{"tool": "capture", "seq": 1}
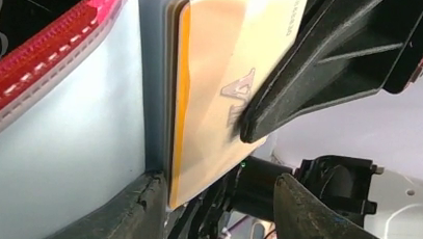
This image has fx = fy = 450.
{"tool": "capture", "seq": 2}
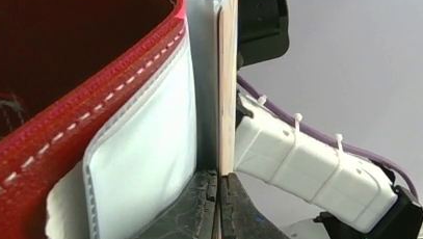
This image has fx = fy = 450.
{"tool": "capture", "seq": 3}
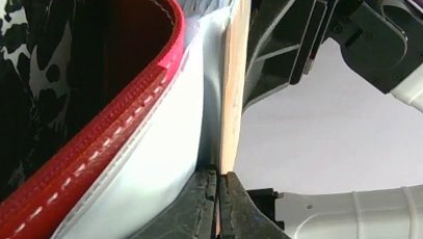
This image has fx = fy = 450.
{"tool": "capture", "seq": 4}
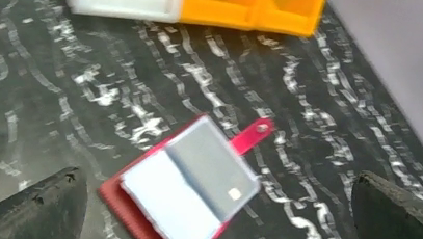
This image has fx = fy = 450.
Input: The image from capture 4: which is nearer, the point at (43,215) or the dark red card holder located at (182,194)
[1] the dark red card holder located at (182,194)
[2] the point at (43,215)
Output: [2] the point at (43,215)
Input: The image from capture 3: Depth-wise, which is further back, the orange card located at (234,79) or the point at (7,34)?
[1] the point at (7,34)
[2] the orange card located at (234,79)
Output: [2] the orange card located at (234,79)
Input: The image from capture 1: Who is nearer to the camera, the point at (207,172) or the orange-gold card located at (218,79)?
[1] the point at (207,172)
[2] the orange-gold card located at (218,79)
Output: [2] the orange-gold card located at (218,79)
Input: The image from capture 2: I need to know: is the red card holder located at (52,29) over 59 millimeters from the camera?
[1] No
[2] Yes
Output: [2] Yes
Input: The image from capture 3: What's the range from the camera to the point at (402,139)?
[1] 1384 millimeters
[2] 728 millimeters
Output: [2] 728 millimeters
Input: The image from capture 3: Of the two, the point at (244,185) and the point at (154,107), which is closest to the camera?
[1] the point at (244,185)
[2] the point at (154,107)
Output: [2] the point at (154,107)
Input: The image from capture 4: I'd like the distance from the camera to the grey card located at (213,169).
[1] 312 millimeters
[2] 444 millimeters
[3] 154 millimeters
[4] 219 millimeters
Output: [2] 444 millimeters
